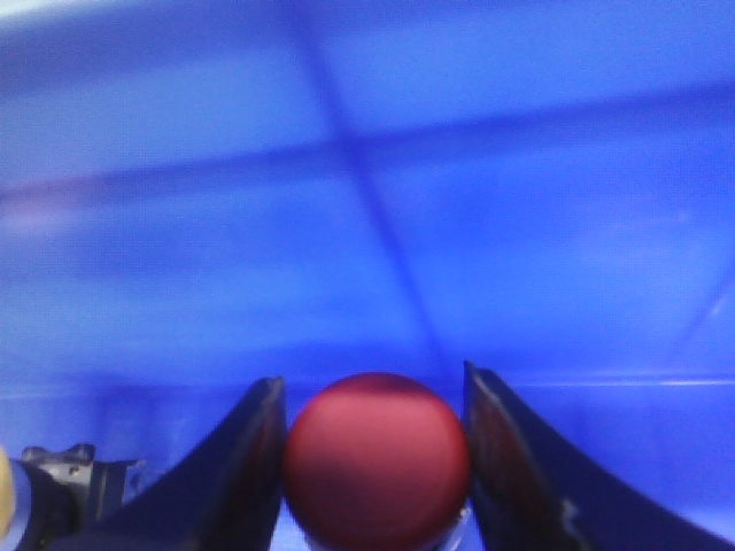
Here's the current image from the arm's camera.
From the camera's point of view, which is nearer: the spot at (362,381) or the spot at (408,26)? spot at (408,26)
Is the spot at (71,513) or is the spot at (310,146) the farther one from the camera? spot at (71,513)
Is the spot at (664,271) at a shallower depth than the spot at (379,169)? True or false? False.
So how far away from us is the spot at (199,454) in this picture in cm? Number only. 8.4
